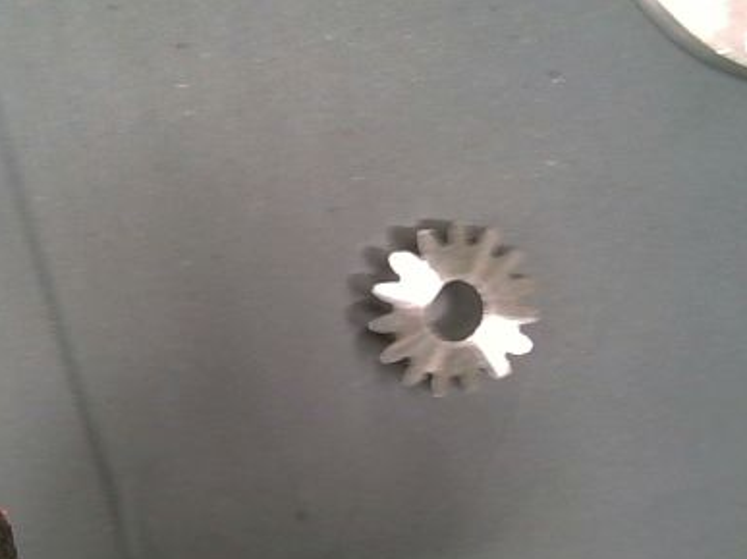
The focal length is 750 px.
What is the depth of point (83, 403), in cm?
18.0
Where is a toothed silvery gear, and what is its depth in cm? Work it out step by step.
Location: (468, 268)
Edge pixels: (426, 230), (472, 386)
Size in the image = √((472 − 426)² + (386 − 230)²) = 163 px
True size ≈ 3.8 cm
Distance from the camera = focal length × true size / size in the image = 750 × 3.8 / 163 = 17.5 cm
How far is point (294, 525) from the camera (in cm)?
19.8
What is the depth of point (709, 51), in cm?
19.2
